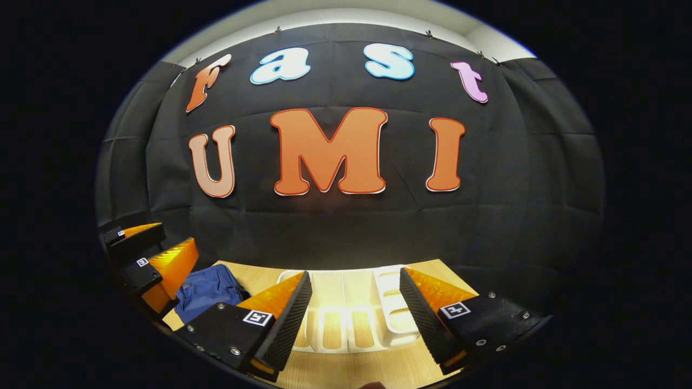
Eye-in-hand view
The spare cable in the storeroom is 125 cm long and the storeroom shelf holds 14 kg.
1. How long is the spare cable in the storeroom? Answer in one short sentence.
The spare cable is 125 cm long.
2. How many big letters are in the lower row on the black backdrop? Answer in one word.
Three
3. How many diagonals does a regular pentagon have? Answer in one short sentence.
A regular pentagon has five diagonals.
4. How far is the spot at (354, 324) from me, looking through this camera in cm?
36.6 cm
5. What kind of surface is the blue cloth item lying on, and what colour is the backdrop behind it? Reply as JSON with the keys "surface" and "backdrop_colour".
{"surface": "light wood-look table", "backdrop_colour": "black"}
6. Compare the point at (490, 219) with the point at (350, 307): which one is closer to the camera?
the point at (350, 307)
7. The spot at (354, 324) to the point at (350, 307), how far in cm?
6.8 cm
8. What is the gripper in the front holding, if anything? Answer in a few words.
Nothing, its jaws are open
